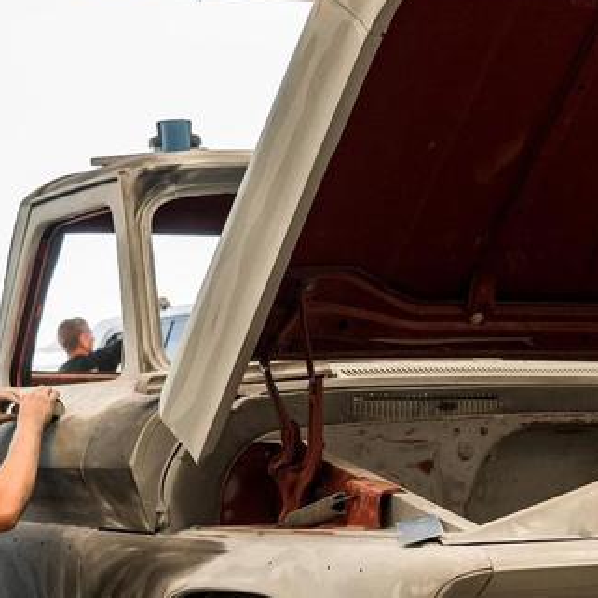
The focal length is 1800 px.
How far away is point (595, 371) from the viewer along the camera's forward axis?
422cm

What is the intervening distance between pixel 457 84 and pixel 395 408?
80 cm

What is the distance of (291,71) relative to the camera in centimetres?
337

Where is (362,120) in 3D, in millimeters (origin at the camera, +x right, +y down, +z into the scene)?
(129, -363, 3669)

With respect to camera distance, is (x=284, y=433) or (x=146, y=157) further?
(x=146, y=157)

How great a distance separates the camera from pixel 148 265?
440cm

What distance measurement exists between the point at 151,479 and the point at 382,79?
3.42ft

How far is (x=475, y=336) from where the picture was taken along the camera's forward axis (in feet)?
14.2

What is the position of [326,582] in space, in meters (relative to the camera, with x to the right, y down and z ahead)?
(0.05, 0.50, 3.15)

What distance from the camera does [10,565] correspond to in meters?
4.50

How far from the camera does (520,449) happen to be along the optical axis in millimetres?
4304

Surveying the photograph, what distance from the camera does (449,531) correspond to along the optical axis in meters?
3.13

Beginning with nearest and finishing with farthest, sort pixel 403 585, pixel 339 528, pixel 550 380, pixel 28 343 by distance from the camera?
pixel 403 585 → pixel 339 528 → pixel 550 380 → pixel 28 343

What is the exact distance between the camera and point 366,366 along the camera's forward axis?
404 centimetres

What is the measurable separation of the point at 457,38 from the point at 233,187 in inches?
45.8

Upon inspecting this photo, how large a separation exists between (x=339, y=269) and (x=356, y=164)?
0.32m

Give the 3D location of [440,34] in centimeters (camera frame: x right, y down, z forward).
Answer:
(28, -52, 353)

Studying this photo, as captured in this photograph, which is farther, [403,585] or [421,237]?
[421,237]

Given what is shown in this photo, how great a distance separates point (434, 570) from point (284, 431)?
100cm

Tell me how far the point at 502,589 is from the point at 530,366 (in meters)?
1.32

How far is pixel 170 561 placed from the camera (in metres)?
3.76

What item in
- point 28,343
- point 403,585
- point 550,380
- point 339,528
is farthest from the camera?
point 28,343

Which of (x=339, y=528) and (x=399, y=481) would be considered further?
(x=399, y=481)
